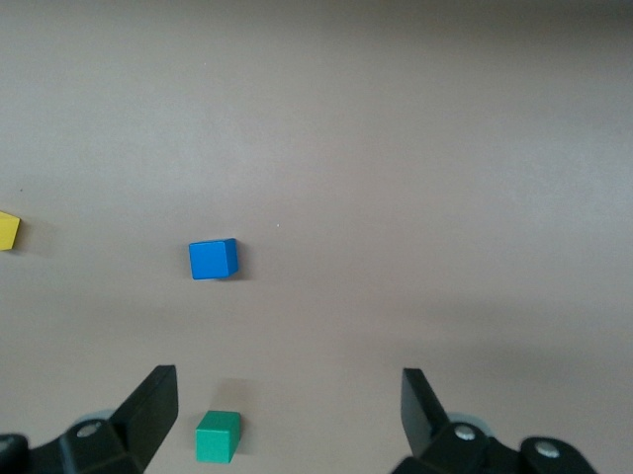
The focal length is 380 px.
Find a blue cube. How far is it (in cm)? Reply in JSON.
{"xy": [214, 260], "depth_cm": 50.2}
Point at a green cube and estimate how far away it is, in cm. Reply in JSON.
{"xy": [219, 437], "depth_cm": 52.7}
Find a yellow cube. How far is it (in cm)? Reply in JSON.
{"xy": [8, 230], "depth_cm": 55.4}
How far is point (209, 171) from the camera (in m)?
0.545
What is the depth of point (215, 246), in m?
0.501
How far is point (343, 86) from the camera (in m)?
0.525
